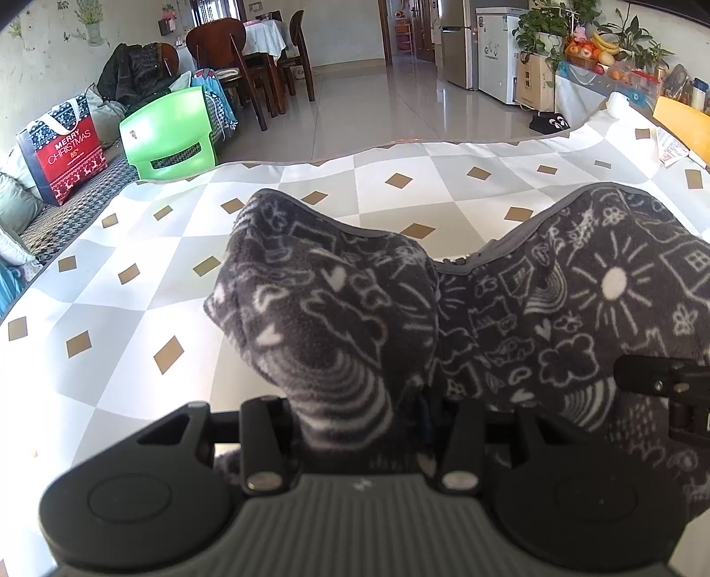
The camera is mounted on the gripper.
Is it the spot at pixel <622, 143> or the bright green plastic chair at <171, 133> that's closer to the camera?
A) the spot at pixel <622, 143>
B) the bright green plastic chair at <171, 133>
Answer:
A
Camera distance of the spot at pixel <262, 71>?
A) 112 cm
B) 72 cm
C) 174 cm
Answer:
C
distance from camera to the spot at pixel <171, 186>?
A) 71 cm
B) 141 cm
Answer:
A
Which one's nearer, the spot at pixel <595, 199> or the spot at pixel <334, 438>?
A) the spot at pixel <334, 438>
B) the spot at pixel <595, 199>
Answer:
A
